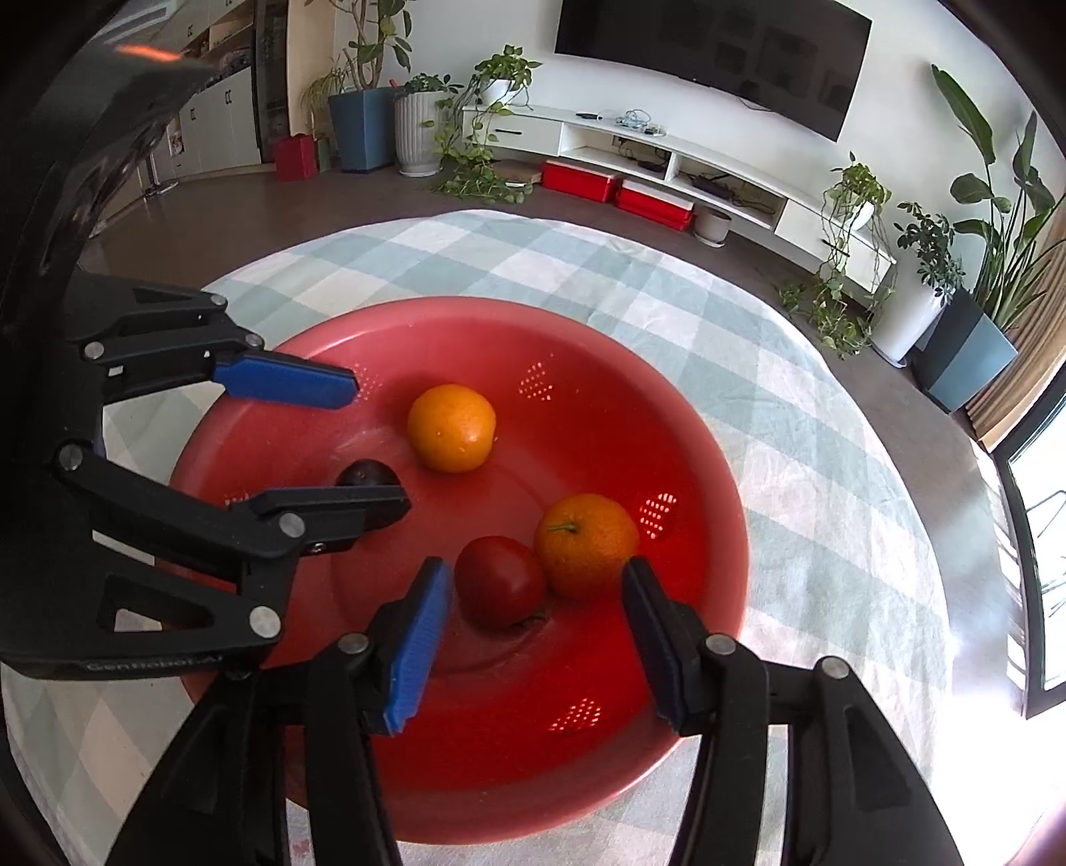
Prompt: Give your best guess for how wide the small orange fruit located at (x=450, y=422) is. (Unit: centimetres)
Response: About 3.7 cm

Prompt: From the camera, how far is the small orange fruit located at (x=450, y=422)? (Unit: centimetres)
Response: About 16.0 cm

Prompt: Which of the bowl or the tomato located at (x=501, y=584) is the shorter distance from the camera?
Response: The bowl

